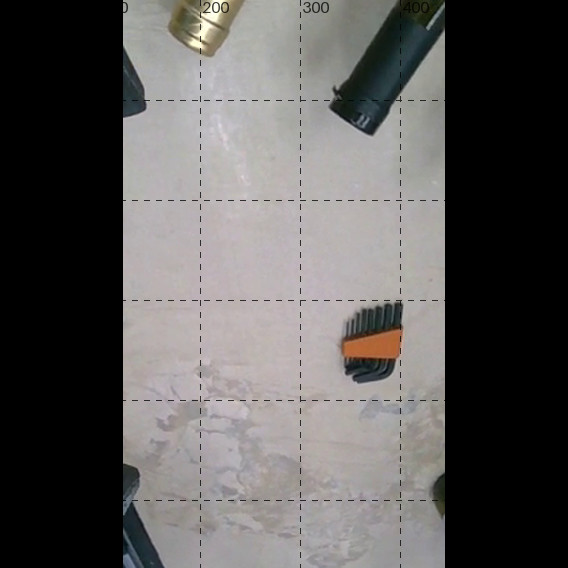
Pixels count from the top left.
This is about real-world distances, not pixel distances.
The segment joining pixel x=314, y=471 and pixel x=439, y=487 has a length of 0.15 meters.
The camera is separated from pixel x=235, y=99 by 0.36 meters.
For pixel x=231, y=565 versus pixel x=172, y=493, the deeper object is pixel x=231, y=565.
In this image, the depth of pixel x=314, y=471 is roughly 0.59 meters.
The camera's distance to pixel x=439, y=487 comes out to 0.63 meters.
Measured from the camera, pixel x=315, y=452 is 0.57 meters away.
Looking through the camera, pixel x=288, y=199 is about 0.41 meters away.
